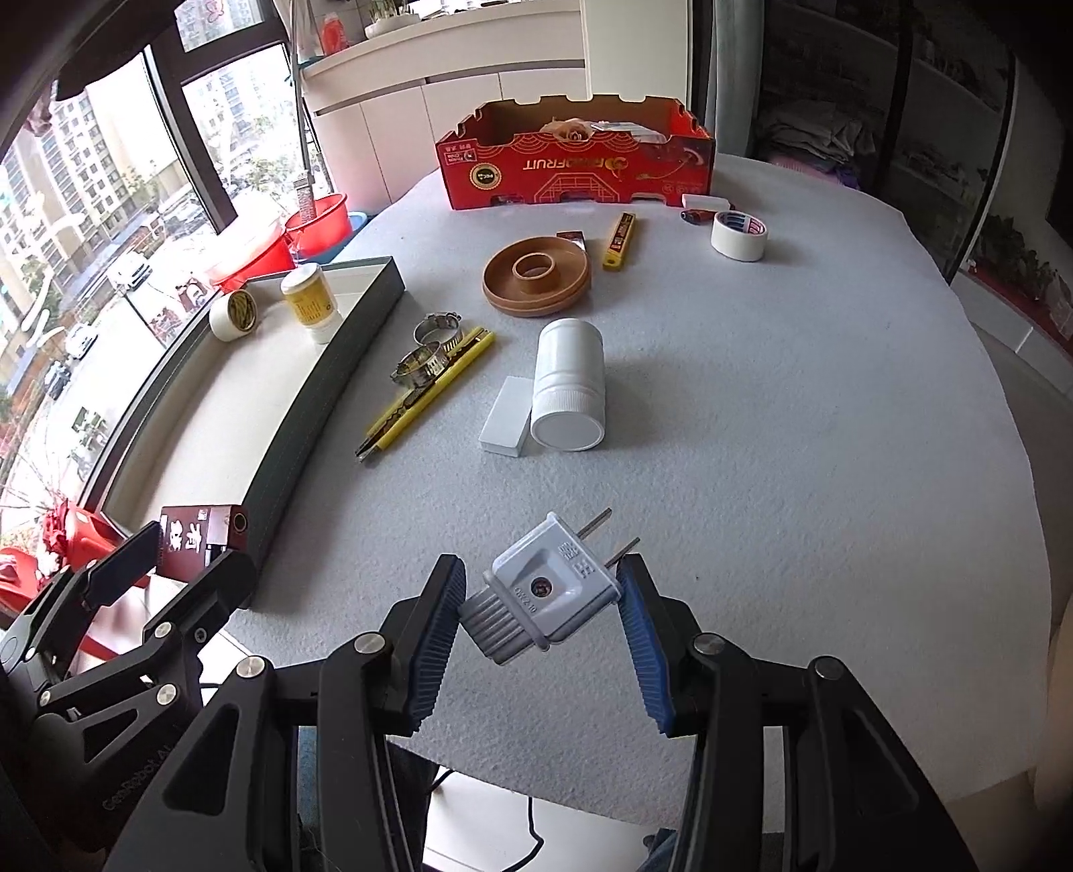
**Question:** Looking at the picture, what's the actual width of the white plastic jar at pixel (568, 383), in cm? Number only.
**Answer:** 4

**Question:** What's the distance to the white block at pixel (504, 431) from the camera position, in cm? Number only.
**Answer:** 23

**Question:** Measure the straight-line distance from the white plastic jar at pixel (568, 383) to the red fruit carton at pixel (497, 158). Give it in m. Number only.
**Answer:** 0.32

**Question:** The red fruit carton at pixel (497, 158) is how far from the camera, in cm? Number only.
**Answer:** 35

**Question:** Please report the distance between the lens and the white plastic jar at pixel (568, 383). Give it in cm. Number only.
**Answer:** 21

